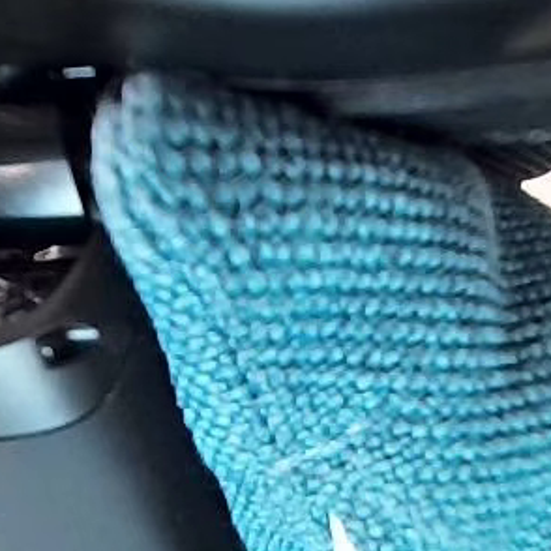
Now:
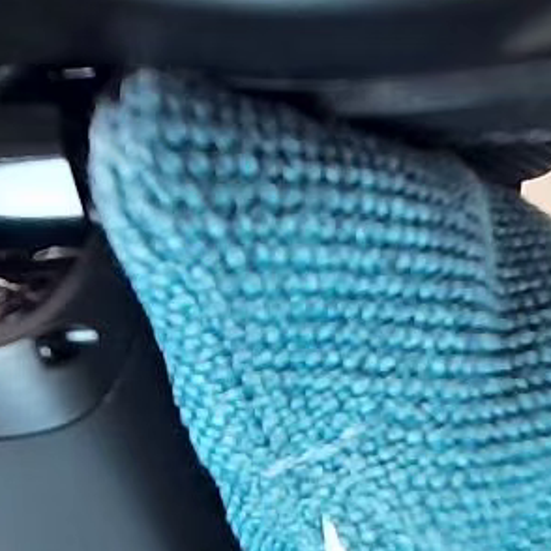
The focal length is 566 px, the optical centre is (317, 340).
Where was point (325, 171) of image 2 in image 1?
moved
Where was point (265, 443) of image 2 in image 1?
moved
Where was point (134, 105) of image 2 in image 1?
moved
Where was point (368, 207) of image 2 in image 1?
moved
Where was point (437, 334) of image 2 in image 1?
moved
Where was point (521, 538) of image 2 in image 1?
moved
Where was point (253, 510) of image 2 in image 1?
moved
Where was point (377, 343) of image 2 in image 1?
moved
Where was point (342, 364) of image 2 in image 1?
moved
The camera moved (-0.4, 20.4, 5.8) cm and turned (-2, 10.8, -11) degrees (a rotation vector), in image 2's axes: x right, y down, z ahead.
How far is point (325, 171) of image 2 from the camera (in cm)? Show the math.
Match in image 1: it moved, so can't triangulate
Depth by eye ≈ 5.1 cm
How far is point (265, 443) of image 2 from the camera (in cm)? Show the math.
Match in image 1: it moved, so can't triangulate
Depth by eye ≈ 5.5 cm
